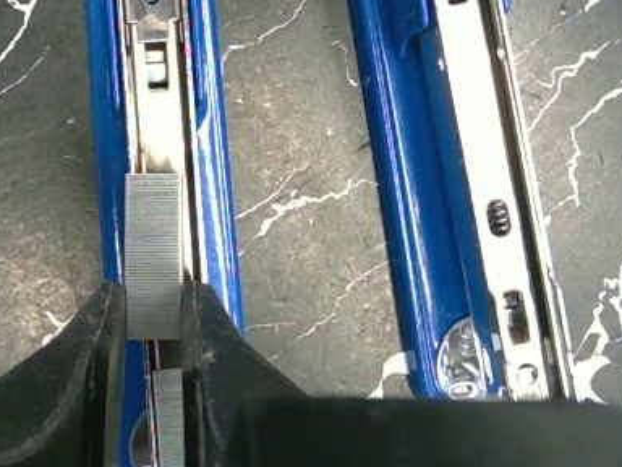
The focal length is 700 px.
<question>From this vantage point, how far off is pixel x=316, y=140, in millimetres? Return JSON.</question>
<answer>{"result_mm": 189}</answer>
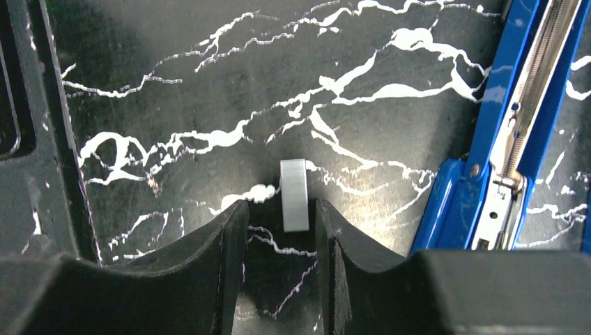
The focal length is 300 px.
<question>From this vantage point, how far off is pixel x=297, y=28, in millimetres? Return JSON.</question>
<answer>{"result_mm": 157}</answer>
